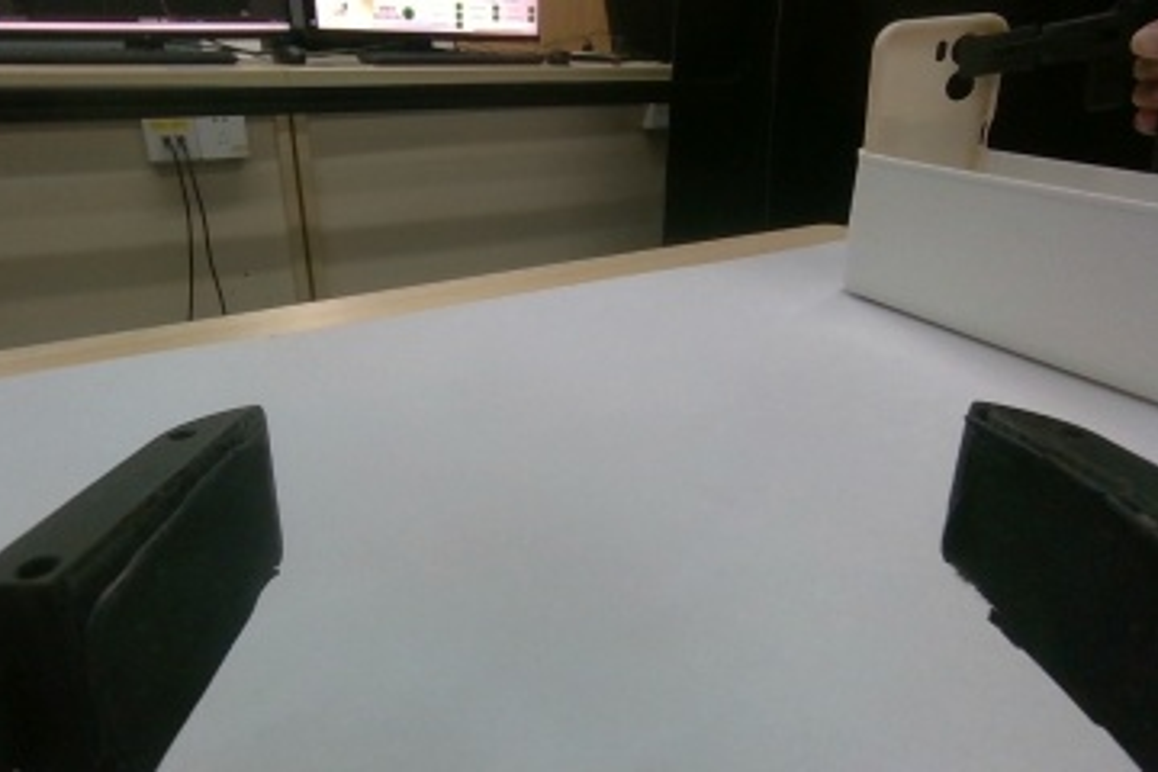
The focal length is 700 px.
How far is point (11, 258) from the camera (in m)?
1.200
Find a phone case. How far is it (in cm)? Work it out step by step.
Pixel: (931, 104)
Edges: (869, 77), (994, 93)
Apparent span = √((994 − 869)² + (93 − 77)²) = 126 px
Actual span ≈ 7.5 cm
Depth = focal length × actual span ÷ apparent span = 700 × 7.5 ÷ 126 = 41.7 cm
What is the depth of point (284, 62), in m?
1.438
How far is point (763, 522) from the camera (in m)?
0.262
